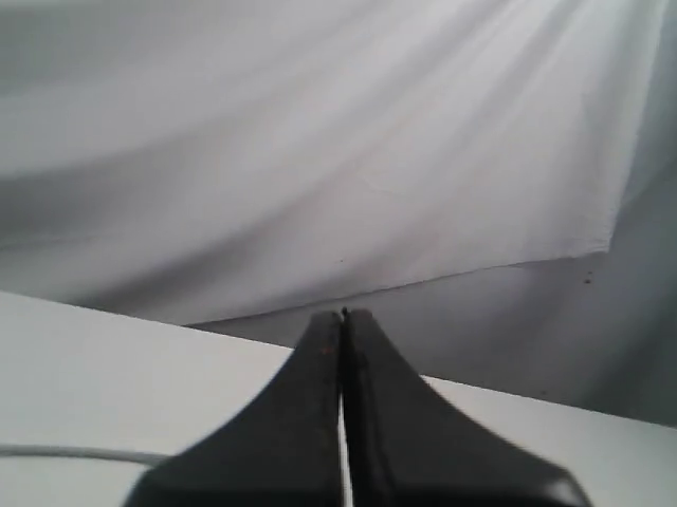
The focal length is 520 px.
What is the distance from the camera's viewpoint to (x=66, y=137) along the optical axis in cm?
62.5

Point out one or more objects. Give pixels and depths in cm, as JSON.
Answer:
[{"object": "grey backdrop cloth", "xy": [318, 158], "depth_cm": 70.4}]

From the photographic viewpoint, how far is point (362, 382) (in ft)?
0.278

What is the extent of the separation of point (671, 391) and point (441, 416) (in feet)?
3.365

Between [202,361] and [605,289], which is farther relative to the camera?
[605,289]

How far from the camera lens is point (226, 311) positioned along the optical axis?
30.04 inches

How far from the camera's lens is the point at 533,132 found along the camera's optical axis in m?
0.732

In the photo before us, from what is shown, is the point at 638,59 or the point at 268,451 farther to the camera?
the point at 638,59

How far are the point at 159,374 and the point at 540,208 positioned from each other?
0.565 m

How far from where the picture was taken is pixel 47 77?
597mm

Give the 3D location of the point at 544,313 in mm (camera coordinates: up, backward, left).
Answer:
(-134, -840, -333)

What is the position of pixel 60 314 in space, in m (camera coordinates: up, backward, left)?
(-0.097, -0.606, 0.318)

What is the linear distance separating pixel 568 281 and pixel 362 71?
1.530 feet

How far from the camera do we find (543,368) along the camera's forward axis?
0.876 metres

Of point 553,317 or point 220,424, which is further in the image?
point 553,317

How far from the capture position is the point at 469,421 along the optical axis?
0.232ft

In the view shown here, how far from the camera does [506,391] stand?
34.94 inches

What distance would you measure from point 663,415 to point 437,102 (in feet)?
2.269
